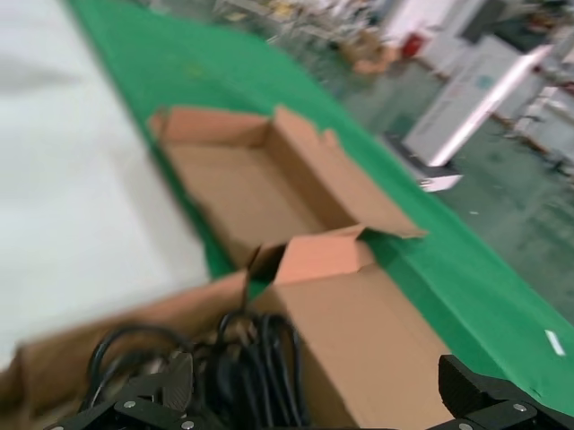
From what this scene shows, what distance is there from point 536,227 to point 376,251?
11.847 ft

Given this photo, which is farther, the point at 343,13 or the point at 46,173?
the point at 343,13

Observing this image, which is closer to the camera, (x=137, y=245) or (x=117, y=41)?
(x=137, y=245)

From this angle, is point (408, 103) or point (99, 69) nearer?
point (99, 69)

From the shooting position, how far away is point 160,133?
464 mm

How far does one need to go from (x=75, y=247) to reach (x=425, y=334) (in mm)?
409

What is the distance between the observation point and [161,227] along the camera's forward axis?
386 mm

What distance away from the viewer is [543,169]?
511.7cm

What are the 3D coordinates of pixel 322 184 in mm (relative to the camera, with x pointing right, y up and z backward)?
(49, 47, -511)

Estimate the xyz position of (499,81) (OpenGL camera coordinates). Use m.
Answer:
(1.257, 0.815, -2.080)

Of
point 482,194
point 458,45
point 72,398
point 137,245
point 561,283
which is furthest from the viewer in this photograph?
point 458,45

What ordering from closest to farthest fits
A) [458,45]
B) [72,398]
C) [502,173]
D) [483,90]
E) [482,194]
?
[72,398]
[483,90]
[482,194]
[502,173]
[458,45]

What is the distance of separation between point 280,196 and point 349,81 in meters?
4.039

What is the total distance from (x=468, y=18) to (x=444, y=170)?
4818 millimetres

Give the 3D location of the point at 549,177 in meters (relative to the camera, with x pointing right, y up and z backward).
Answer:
(3.693, 0.558, -4.927)

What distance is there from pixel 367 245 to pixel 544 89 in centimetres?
241.6

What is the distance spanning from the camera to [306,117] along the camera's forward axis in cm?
78.0

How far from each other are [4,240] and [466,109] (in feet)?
8.093

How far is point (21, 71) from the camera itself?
0.468 metres

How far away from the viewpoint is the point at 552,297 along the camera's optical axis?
249.0cm

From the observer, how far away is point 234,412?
0.797 ft

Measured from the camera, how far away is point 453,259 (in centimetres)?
60.7

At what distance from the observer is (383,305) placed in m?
0.440
